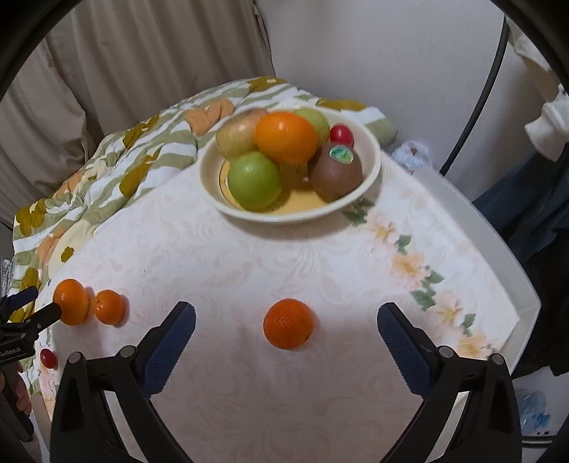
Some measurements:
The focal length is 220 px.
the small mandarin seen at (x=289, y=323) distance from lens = 5.2 in
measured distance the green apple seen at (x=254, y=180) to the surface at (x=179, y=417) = 8.6 in
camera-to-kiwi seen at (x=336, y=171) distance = 6.9 in
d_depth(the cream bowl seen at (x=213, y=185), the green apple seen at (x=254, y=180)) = 1.7 in
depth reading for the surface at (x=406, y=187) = 7.8 in
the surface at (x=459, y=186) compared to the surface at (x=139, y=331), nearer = the surface at (x=139, y=331)
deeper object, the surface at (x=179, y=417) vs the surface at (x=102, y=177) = the surface at (x=102, y=177)
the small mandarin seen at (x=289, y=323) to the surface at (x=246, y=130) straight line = 7.0 in
